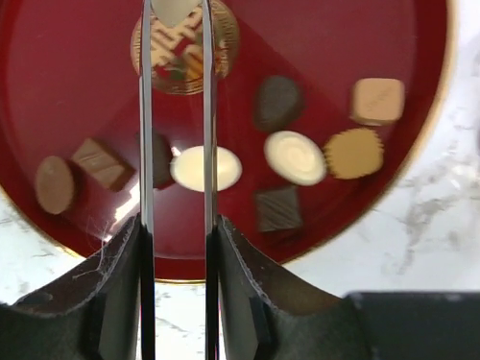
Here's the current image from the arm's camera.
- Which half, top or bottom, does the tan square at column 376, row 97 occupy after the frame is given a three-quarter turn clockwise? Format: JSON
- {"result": "top"}
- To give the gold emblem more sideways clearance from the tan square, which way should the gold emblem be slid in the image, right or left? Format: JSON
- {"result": "left"}
